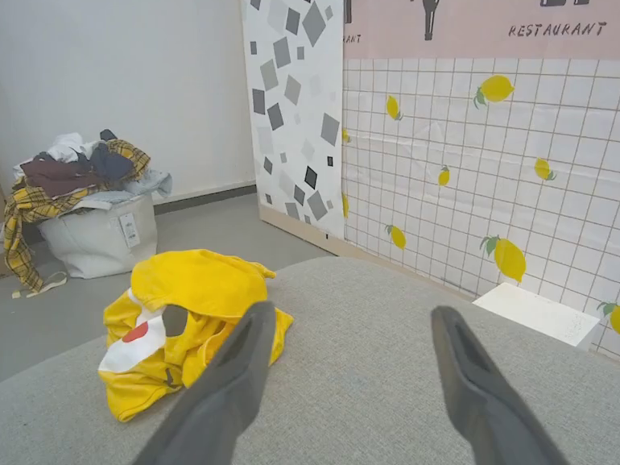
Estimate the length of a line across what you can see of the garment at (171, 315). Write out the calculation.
True size ≈ 14.9 cm
Endpoints: (106, 392), (223, 255)
Apparent size = √((223 - 106)² + (392 - 255)²) = 180 px
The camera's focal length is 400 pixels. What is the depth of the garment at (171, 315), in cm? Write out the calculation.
Distance from the camera = focal length × true size / apparent size = 400 × 14.9 / 180 = 33.1 cm
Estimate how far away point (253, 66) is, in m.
1.43
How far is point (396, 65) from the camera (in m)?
1.00
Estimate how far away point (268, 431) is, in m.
0.29
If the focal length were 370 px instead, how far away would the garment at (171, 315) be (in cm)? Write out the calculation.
Distance from the camera = focal length × true size / apparent size = 370 × 14.9 / 180 = 30.6 cm
